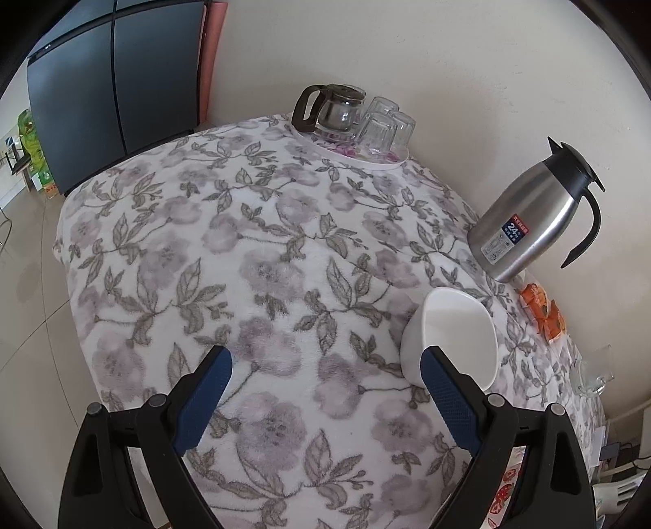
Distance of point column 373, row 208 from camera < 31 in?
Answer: Yep.
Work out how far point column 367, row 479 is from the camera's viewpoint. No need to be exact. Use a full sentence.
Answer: The estimated depth of point column 367, row 479 from the camera is 7 in.
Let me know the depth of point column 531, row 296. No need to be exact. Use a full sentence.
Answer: Point column 531, row 296 has a depth from the camera of 13 in.
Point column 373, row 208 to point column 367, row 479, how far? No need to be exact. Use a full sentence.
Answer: A straight line from point column 373, row 208 to point column 367, row 479 would be 14 in long.
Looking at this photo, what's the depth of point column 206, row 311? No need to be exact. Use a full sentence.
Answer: Measured from the camera, point column 206, row 311 is 9 in away.
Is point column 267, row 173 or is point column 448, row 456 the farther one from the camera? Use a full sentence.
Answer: Between point column 448, row 456 and point column 267, row 173, the one that lies farther from the camera is point column 267, row 173.
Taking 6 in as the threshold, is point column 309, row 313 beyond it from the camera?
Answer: Yep.
